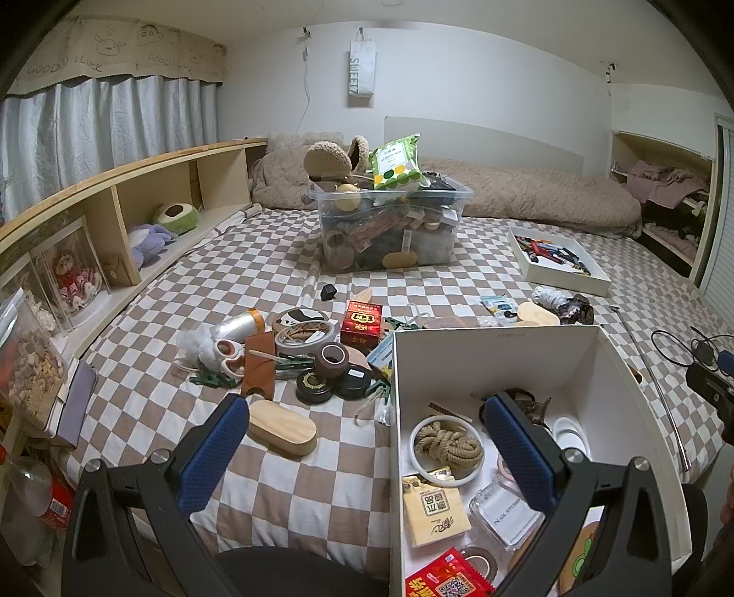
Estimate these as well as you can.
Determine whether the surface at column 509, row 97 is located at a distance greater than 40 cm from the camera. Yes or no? Yes
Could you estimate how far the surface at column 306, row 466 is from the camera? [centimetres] 25.8 cm
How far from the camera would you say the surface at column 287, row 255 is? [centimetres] 71.6 cm
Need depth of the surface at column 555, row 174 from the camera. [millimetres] 1036 mm
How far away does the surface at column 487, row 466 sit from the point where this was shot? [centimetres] 25.2 cm
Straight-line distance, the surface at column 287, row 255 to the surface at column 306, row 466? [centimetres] 57.4 cm
